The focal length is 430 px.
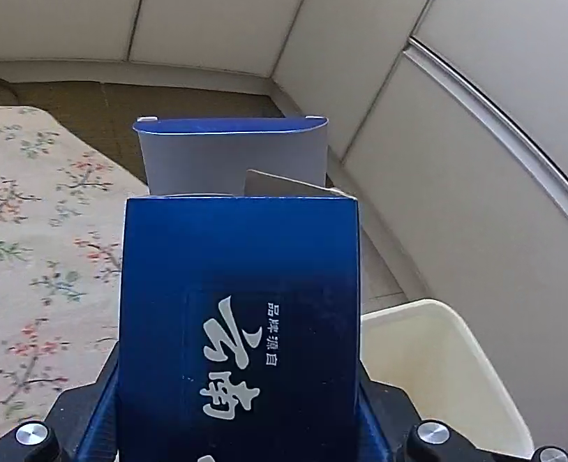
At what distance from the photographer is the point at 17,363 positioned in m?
0.24

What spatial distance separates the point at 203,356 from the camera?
0.305 feet

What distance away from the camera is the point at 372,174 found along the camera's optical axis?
2.867 feet

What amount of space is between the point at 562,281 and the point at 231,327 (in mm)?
615

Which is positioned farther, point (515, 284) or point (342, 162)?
point (342, 162)

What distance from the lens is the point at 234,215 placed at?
0.333ft

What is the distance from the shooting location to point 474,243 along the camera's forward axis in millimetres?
675

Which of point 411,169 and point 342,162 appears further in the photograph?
point 342,162

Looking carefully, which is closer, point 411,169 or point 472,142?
point 472,142

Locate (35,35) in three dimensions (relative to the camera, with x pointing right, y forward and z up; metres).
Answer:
(-0.545, 0.781, 0.450)

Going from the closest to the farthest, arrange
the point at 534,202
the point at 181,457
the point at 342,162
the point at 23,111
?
the point at 181,457 → the point at 23,111 → the point at 534,202 → the point at 342,162

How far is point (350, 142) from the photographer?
36.43 inches

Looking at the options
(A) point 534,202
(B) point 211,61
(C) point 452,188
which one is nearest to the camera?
(A) point 534,202

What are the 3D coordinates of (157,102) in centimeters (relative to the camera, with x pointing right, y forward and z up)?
(-30.9, 100.8, 32.2)

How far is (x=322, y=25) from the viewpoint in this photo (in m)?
0.96

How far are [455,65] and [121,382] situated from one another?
74.9cm

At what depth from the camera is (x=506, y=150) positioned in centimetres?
61.0

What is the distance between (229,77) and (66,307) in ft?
3.19

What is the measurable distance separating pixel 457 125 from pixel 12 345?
27.85 inches

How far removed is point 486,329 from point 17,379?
0.67 metres

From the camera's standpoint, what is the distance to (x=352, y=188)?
955 mm

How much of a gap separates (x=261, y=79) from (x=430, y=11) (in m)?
0.59

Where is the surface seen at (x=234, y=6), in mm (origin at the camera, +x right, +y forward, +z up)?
(-110, 954, 553)
